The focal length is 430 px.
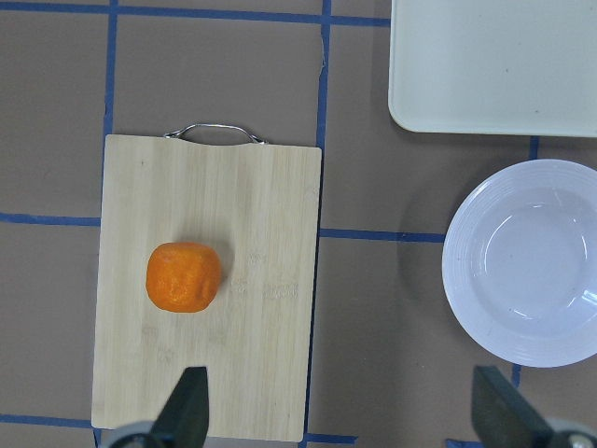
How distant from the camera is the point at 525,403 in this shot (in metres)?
0.123

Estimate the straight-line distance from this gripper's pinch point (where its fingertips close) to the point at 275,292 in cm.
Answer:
33.3

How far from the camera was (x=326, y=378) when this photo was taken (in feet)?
1.639

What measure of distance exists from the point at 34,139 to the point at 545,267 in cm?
60.0

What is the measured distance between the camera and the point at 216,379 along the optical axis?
0.492 meters

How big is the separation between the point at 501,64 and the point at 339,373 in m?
0.395

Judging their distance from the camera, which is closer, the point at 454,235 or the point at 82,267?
the point at 454,235

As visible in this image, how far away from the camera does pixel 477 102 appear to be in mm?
484

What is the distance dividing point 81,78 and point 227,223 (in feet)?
0.769

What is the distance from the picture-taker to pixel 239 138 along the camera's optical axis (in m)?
0.492

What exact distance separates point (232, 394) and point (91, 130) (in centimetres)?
34.1

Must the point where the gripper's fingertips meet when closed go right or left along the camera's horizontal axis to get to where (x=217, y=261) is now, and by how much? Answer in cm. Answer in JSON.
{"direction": "left", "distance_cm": 10.0}

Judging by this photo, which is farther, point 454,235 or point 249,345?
point 249,345

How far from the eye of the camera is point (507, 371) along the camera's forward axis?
0.498 m

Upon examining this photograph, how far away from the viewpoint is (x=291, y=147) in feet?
1.597

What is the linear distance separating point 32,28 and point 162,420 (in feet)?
1.771

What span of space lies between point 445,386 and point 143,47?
52.0cm

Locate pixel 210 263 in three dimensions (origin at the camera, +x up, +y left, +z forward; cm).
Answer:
(-3.8, 9.2, 43.9)

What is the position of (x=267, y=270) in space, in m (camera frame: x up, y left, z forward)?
(-0.050, 0.038, 0.490)

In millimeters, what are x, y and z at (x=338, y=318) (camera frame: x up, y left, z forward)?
(-107, -43, 497)

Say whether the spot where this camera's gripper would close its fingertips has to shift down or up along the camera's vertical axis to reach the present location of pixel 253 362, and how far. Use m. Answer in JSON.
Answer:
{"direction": "down", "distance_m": 0.098}

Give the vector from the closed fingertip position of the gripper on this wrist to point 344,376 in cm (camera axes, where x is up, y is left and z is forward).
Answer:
(-11.7, -3.8, 33.9)

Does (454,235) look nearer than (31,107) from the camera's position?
Yes

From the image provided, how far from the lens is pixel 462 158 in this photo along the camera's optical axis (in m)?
0.489

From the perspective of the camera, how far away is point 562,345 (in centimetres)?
47.1
